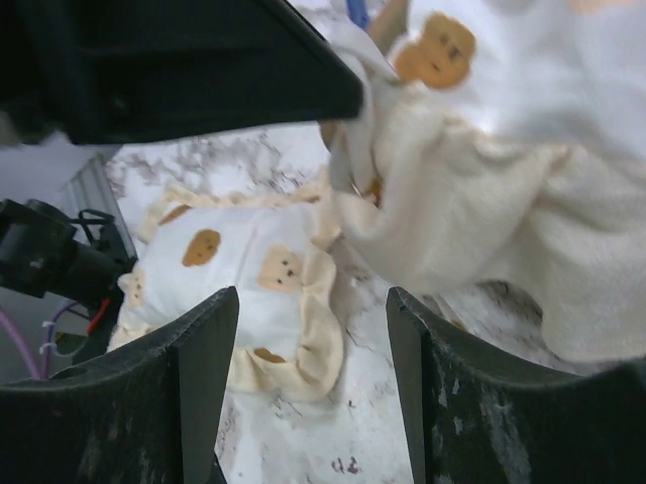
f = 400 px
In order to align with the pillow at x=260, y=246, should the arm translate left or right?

left

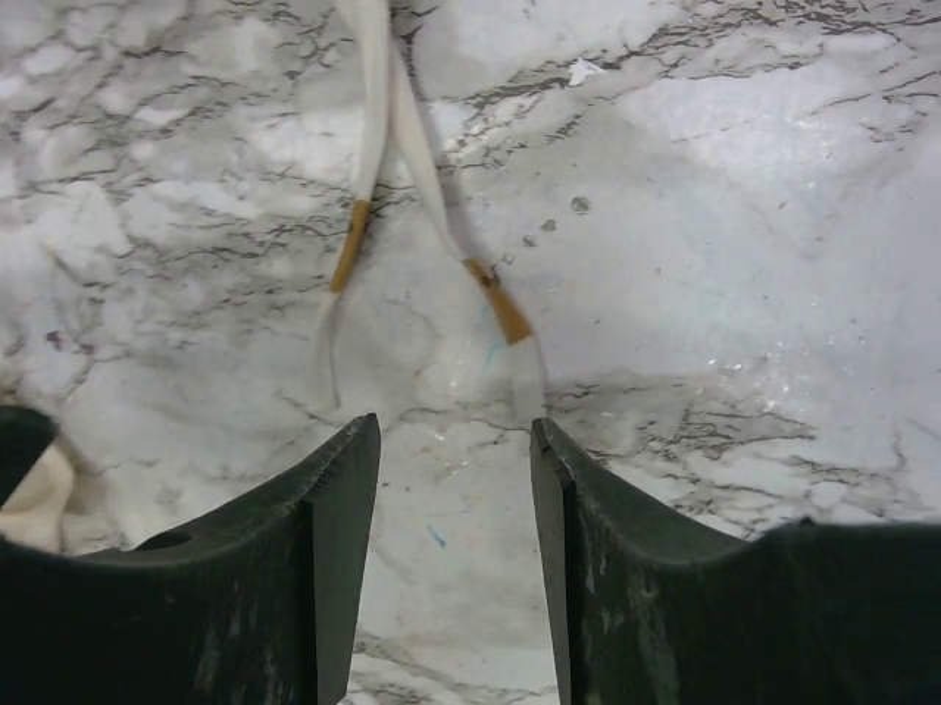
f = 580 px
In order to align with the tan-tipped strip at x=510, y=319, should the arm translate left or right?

right

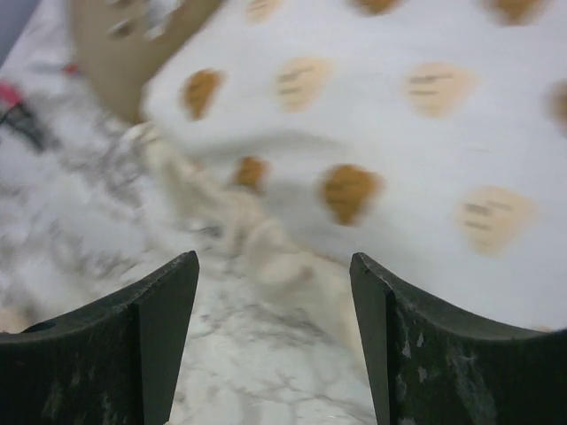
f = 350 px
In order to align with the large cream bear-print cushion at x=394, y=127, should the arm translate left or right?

right

